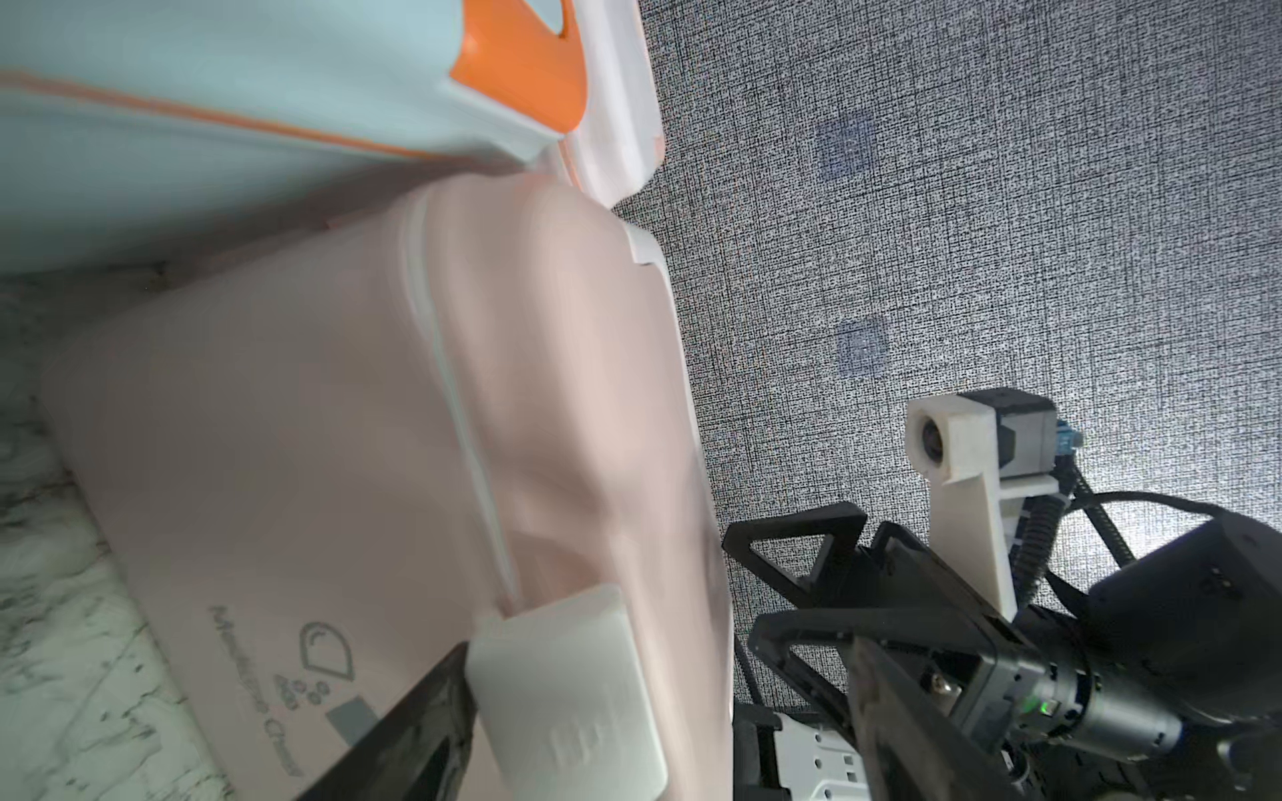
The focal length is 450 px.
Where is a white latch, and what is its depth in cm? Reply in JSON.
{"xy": [568, 686], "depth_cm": 8.7}
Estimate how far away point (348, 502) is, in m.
0.104
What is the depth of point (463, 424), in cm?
9.0
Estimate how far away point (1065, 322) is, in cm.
53.9
